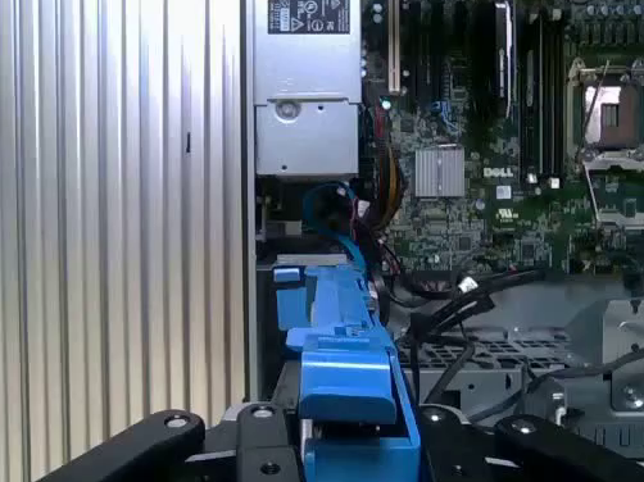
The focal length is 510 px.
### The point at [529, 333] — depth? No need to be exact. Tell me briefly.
Somewhere near 483 millimetres.

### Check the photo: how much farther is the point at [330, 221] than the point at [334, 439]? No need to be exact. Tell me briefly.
Roughly 285 millimetres farther from the camera.

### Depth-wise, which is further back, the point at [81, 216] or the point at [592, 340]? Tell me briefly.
The point at [81, 216] is further away.

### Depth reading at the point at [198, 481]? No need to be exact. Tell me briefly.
Roughly 102 millimetres.

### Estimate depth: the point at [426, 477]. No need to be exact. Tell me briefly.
The point at [426, 477] sits about 98 millimetres away.

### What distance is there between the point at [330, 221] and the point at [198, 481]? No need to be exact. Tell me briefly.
Somewhere around 298 millimetres.

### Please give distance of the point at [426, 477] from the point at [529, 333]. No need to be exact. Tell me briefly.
Best guess: 425 millimetres.

